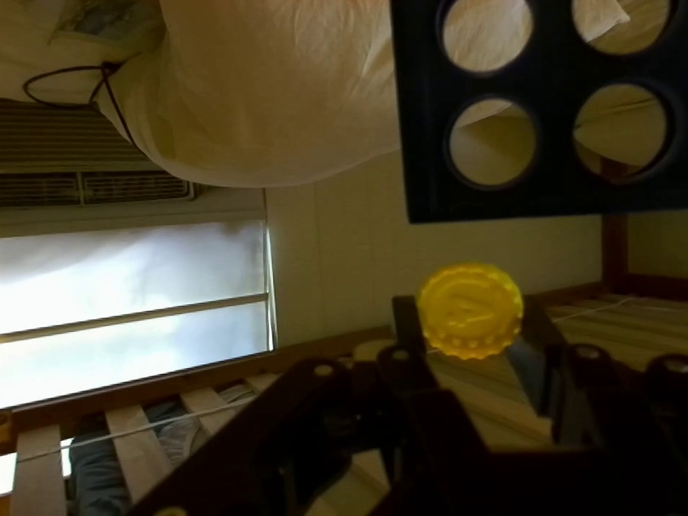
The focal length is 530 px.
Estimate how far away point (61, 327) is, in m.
1.075
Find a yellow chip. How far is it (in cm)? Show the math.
Position in the image: (469, 303)
Endpoints: (419, 311), (522, 311)
Size in pixels = 522 − 419 = 103 px
True size ≈ 3.0 cm
Depth = focal length × true size ÷ size in pixels = 530 × 3.0 ÷ 103 = 15.4 cm
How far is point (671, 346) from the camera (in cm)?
130.5
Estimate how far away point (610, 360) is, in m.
0.126
